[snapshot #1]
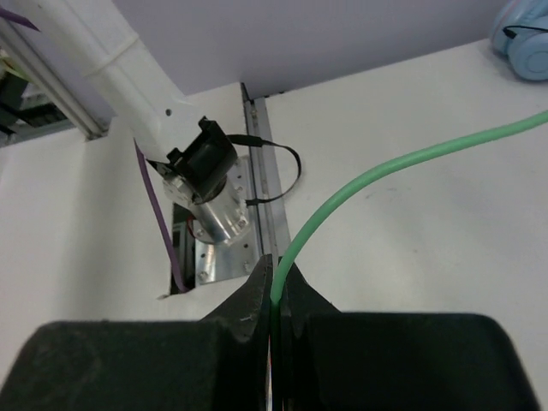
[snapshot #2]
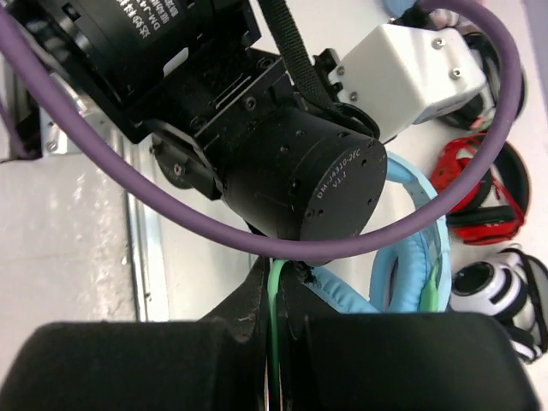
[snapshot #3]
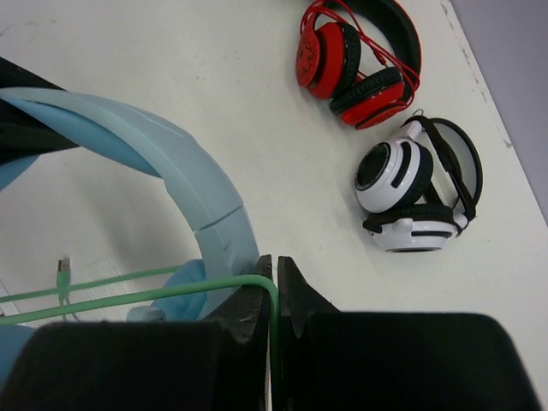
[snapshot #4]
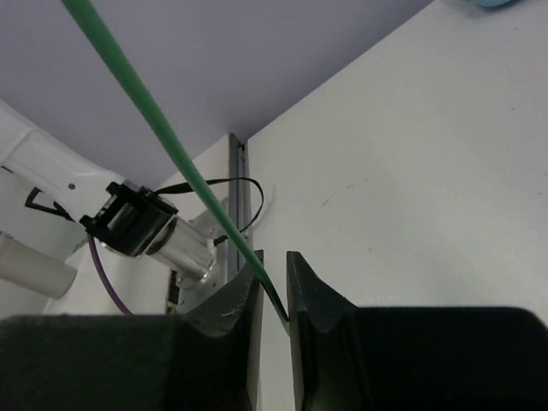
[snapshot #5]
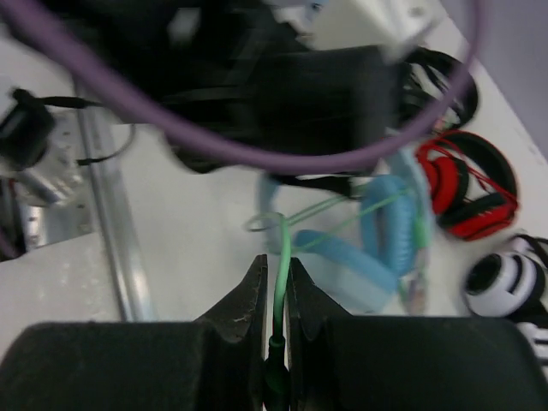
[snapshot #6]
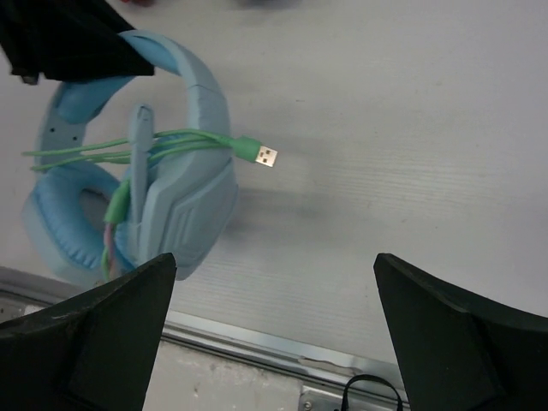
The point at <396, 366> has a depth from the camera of 338 mm.
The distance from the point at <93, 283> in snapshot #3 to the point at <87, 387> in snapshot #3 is 395 mm.
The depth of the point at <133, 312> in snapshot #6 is 107 mm.
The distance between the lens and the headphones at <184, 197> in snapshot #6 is 236 mm.
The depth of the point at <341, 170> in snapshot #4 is 420 mm.
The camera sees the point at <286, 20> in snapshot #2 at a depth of 133 mm.
